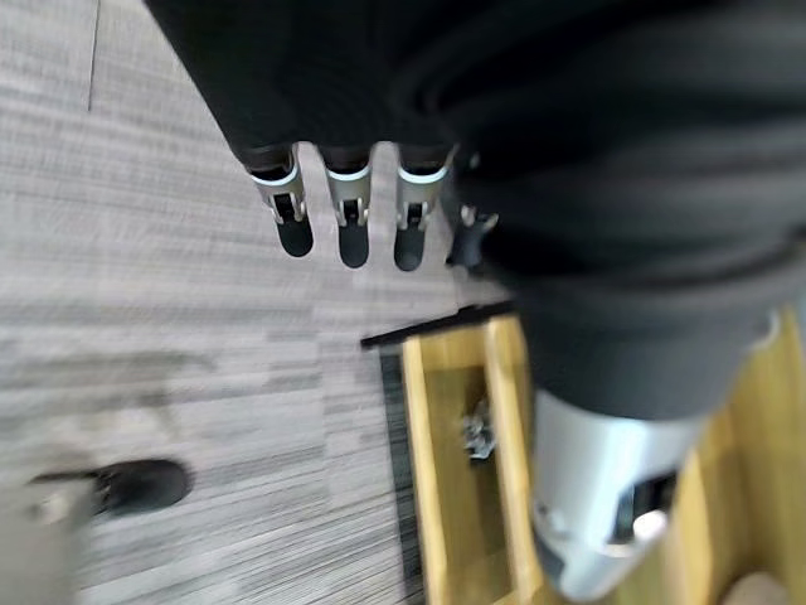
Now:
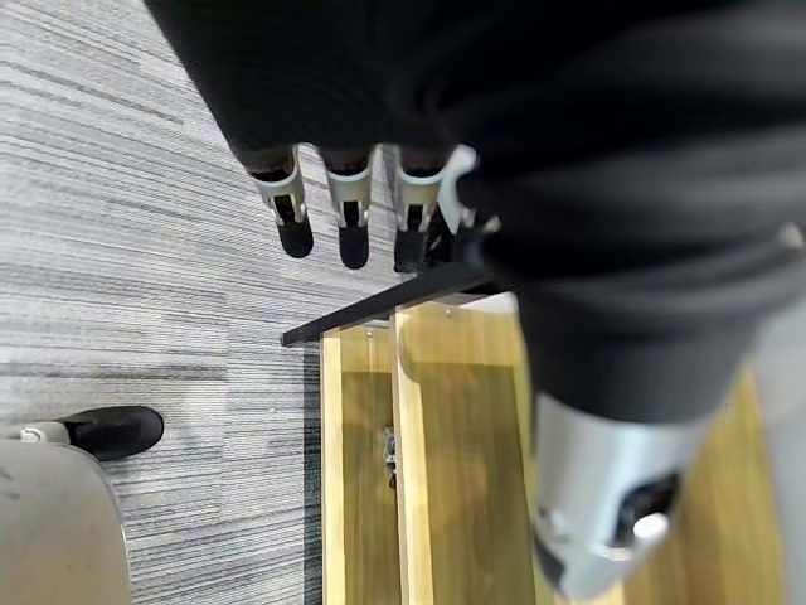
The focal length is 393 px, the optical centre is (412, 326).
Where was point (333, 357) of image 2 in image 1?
[414, 360]
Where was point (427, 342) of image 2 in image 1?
[511, 346]
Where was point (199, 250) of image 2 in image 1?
[285, 273]
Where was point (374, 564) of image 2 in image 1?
[465, 535]
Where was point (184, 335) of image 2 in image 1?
[282, 352]
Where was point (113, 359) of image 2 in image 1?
[233, 379]
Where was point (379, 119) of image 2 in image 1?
on the gripper
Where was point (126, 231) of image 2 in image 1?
[227, 263]
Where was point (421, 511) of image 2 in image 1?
[521, 490]
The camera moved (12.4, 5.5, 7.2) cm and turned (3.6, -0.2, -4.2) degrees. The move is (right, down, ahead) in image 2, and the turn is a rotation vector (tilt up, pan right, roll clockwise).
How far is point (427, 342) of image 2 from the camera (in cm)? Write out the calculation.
Match in image 1: (511, 346)
Lens distortion: small
Without the rotation = (511, 346) rotated by (-3.6, 0.2, 4.2) degrees = (510, 378)
Disparity in x = 510 - 427 = 83 px
Pixels from centre = 510 - 412 = 98 px
Depth = (focal length * move right - pixels from centre * move ahead) / disparity = (393 * 12.4 - 98 * 7.2) / 83 = (4873.2 - 705.6) / 83 = 4167.6 / 83 = 50.2 cm
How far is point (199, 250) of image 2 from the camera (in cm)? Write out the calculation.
Match in image 1: (285, 273)
Lens distortion: small
Without the rotation = (285, 273) rotated by (-3.6, 0.2, 4.2) degrees = (291, 289)
Disparity in x = 291 - 199 = 92 px
Pixels from centre = 291 - 412 = -121 px
Depth = (focal length * move right - pixels from centre * move ahead) / disparity = (393 * 12.4 - (-121) * 7.2) / 92 = (4873.2 - (-871.2)) / 92 = 5744.4 / 92 = 62.4 cm
